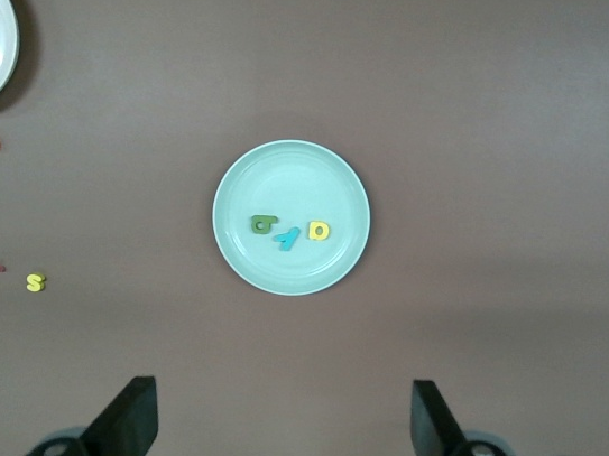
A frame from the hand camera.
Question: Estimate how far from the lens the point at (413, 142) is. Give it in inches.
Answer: 21.6 in.

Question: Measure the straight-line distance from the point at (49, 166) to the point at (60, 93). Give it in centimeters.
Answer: 9.6 cm.

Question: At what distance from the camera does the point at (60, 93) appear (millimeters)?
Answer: 567 mm.

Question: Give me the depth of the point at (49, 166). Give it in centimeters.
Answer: 58.4 cm.

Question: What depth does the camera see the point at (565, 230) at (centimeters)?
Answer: 55.5 cm.

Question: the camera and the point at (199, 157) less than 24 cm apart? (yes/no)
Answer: No.

